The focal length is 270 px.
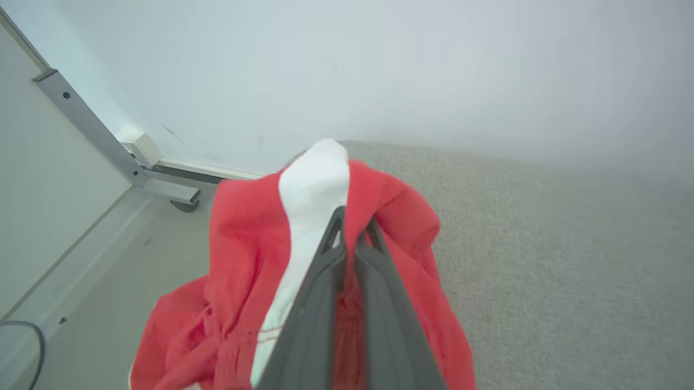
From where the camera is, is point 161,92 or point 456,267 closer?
point 456,267

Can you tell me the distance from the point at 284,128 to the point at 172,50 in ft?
0.745

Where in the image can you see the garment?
[244,238]

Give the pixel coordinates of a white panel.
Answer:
(314, 179)

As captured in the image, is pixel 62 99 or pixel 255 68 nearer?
pixel 255 68

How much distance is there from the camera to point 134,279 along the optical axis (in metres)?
0.604

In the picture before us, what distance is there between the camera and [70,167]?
1.776 ft

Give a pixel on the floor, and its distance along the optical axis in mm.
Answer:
(109, 259), 667 mm

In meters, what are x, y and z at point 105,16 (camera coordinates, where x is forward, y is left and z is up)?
(0.423, 0.416, 0.327)

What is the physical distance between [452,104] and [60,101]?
727 mm

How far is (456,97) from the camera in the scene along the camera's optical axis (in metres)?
0.369

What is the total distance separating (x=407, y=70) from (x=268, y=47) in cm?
21.0

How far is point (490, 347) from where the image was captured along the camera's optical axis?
182 millimetres

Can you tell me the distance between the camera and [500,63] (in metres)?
0.327

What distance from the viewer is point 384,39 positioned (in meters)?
0.345

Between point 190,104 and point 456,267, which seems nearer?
point 456,267

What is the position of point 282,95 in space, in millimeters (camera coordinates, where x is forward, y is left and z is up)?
(439, 109, 186)

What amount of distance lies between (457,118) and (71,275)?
37.41 inches

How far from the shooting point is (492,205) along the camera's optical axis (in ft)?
0.944

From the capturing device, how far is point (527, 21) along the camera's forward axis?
292 mm
